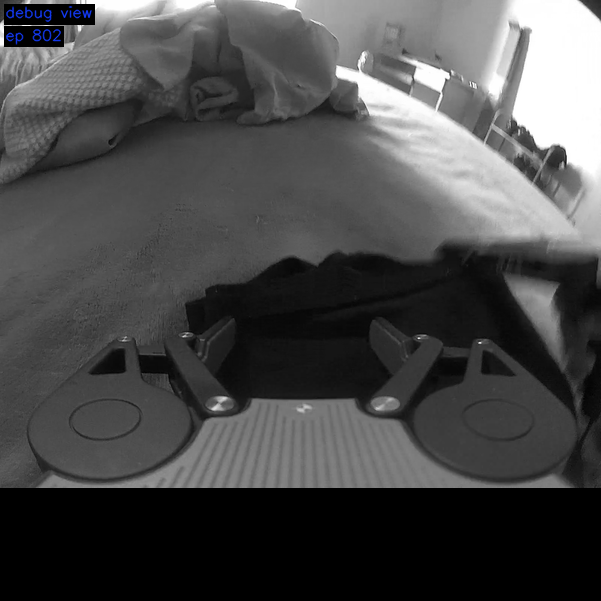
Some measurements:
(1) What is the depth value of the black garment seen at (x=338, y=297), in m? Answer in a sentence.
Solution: That's 0.168 m.
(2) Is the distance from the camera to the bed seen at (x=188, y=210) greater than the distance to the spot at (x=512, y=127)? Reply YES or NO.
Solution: NO
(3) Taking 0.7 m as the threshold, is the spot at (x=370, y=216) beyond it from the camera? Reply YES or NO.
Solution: NO
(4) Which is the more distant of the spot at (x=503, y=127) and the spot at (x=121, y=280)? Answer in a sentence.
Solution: The farther one is the spot at (x=503, y=127).
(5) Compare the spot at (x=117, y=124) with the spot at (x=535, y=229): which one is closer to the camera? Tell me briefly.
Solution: Should be the spot at (x=117, y=124).
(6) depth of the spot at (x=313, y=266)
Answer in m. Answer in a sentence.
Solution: The spot at (x=313, y=266) sits about 0.185 m away.
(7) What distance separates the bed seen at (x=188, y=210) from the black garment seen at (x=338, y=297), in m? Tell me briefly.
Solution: Best guess: 0.154 m.
